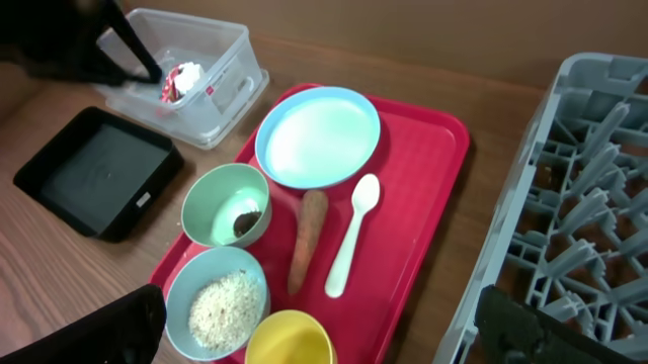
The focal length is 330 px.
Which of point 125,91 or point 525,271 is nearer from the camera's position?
point 525,271

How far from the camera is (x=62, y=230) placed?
521 millimetres

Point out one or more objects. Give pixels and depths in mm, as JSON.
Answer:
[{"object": "red wrapper", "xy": [168, 91], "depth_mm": 608}]

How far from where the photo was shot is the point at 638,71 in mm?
336

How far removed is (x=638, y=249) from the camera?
30.8 cm

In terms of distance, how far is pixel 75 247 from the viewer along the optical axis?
19.52 inches

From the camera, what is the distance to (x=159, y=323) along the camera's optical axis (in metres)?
0.092

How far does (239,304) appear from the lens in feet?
1.236

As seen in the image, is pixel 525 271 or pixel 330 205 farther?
pixel 330 205

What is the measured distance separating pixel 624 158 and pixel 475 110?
0.173 m

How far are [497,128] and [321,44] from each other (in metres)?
0.348

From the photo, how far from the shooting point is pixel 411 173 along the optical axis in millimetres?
431

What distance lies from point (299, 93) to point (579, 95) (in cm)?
36.6

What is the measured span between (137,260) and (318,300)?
0.270 metres

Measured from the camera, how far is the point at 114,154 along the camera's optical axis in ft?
1.923

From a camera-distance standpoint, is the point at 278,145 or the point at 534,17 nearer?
the point at 534,17

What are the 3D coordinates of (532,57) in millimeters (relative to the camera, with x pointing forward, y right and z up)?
(432, 281, 165)

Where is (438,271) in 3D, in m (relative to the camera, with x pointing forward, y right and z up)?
(0.363, 0.131, -0.100)
